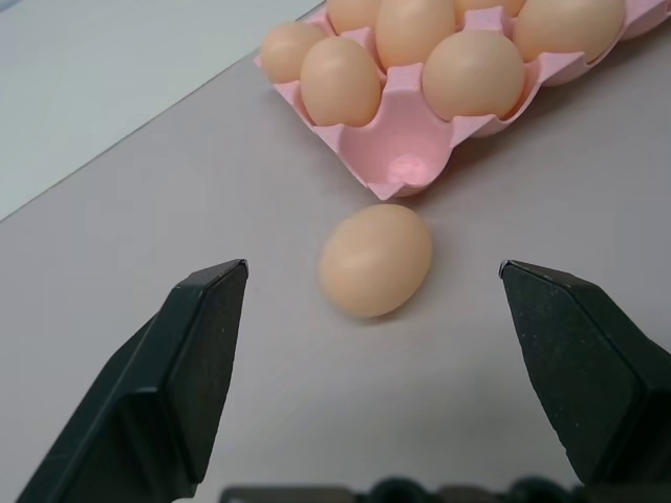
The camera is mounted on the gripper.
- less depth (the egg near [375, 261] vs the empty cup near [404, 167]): The egg
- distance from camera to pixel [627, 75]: 17.9 centimeters
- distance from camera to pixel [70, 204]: 23.5 centimeters
